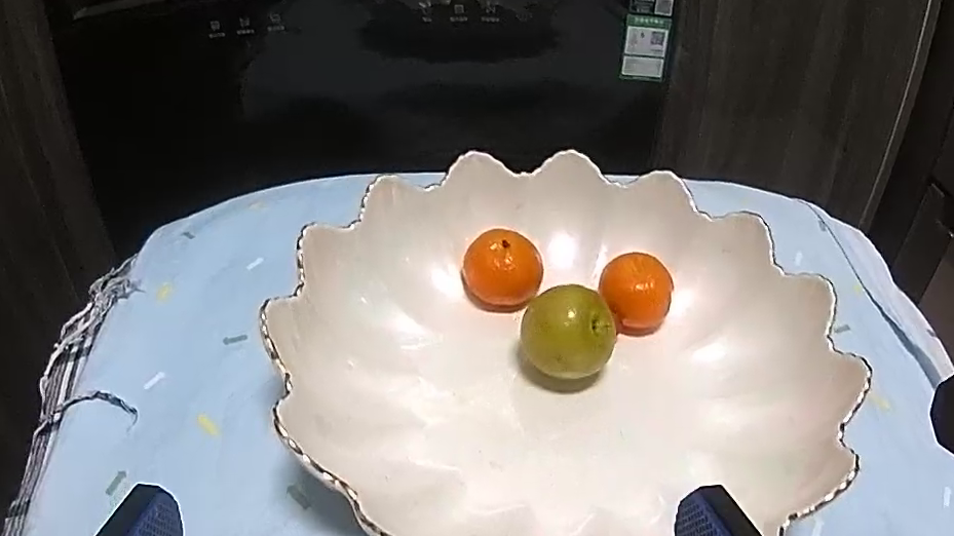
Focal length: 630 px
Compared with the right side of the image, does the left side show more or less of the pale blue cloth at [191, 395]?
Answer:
more
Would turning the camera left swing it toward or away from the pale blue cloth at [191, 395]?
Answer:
toward
